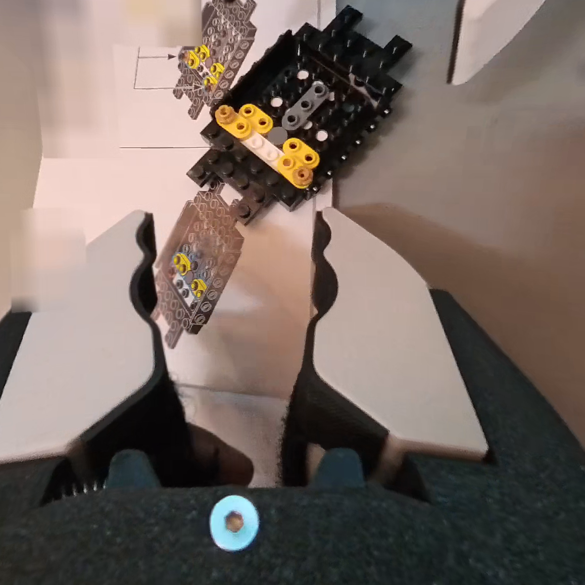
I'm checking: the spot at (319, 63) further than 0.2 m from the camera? no
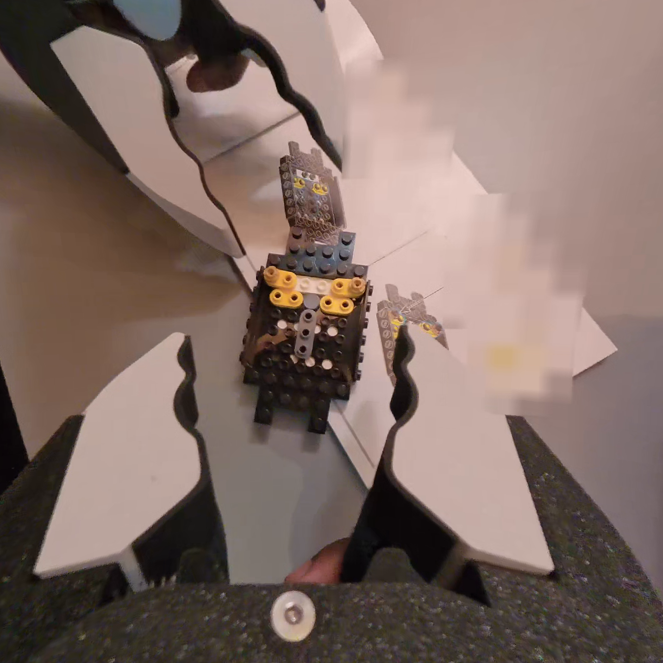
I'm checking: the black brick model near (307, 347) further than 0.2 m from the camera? no
